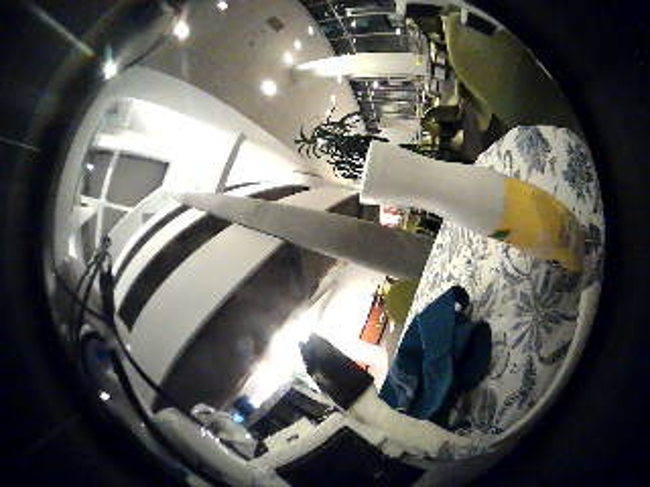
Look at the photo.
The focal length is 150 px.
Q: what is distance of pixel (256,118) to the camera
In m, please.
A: From where the picture was taken, pixel (256,118) is about 2.62 m away.
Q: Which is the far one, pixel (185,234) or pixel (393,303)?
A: Comparing how far pixel (185,234) and pixel (393,303) are from the camera, the farther is pixel (185,234).
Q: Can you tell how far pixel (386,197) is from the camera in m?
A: Looking through the camera, pixel (386,197) is about 0.10 m away.
